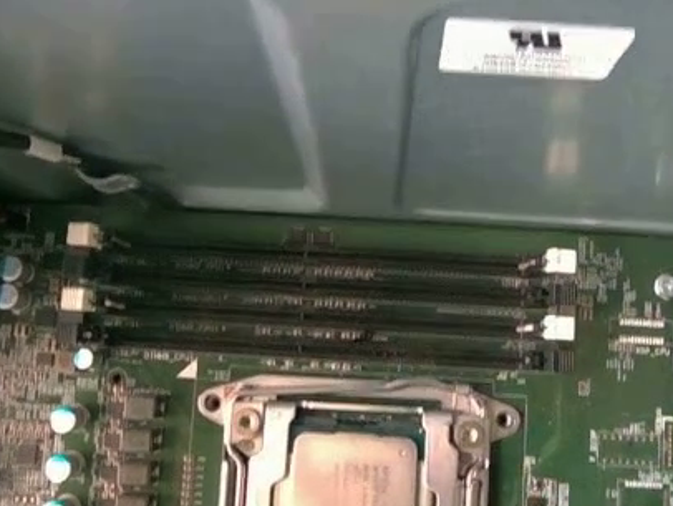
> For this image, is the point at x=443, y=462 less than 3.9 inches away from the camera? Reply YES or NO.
NO.
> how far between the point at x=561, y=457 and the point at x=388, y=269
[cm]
Approx. 8.2 centimetres.
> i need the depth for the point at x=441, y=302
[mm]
Approx. 211 millimetres.
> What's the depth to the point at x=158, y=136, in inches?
Approx. 6.9 inches.
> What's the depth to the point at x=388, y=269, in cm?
Approx. 21.5 centimetres.
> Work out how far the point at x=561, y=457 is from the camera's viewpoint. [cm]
Approx. 20.1 centimetres.
